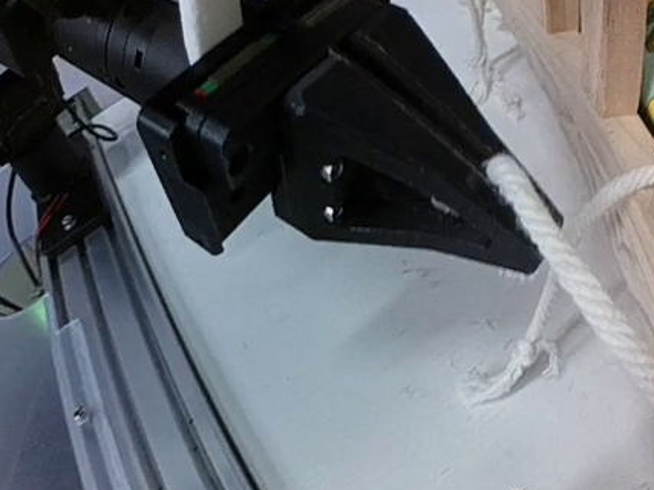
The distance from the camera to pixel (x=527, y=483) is 8.3in.
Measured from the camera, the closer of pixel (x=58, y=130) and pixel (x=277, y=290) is pixel (x=277, y=290).
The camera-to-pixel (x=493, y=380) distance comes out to 9.8in.
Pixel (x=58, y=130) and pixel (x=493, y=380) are 16.7in apart.
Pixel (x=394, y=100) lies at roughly 5.2in from the camera.
